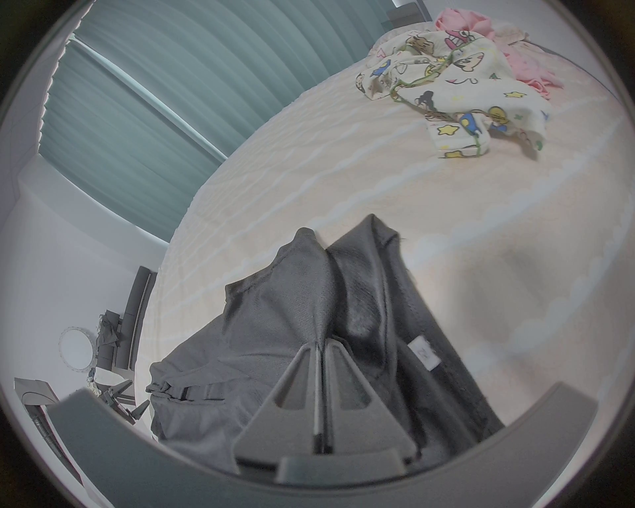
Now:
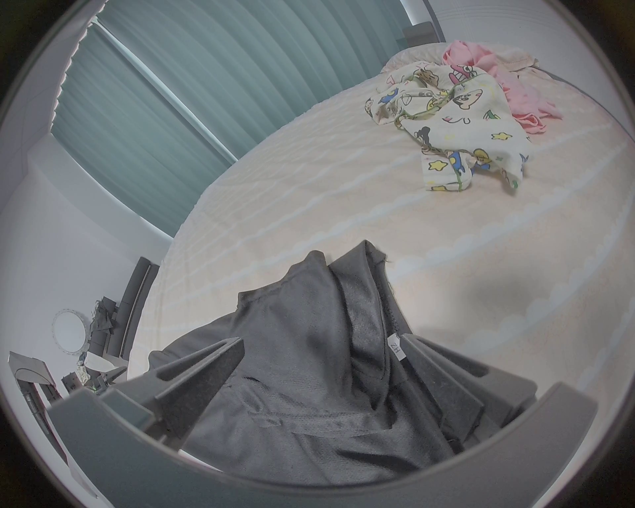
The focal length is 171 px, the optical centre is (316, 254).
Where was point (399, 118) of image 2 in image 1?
[395, 89]
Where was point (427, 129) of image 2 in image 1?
[429, 93]
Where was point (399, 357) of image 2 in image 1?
[428, 365]
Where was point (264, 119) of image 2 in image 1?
[252, 115]
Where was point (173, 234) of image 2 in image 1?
[168, 240]
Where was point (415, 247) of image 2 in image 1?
[436, 224]
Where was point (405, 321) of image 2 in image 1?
[433, 318]
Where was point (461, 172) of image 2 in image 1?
[478, 133]
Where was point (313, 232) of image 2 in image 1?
[309, 217]
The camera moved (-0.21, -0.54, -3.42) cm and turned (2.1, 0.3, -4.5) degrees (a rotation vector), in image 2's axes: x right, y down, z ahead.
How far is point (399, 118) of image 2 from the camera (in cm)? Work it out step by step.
In image 1: (395, 89)
Lens distortion: too large to triangulate
Depth ≈ 23.2 cm
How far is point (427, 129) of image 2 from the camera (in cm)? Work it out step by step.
In image 1: (429, 93)
Lens distortion: too large to triangulate
Depth ≈ 16.8 cm
